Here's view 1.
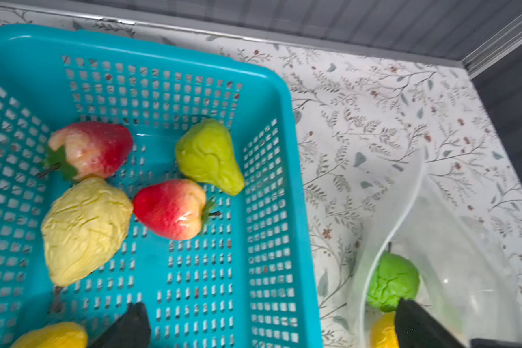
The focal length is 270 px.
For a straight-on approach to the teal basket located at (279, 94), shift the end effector 0.011 meters to the right and 0.016 meters up.
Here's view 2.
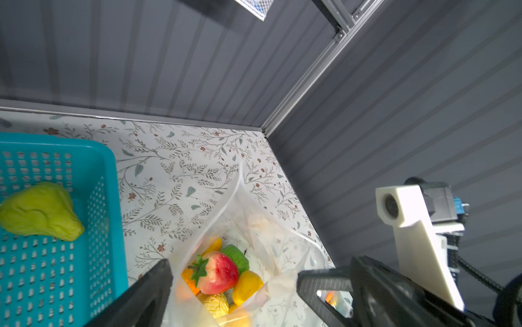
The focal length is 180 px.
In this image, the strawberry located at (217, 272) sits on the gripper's left.
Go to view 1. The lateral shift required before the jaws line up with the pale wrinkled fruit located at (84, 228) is 0.152 meters to the left.
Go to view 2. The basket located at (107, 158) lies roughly 0.303 meters from the fingertips.
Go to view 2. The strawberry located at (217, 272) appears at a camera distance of 0.290 meters.
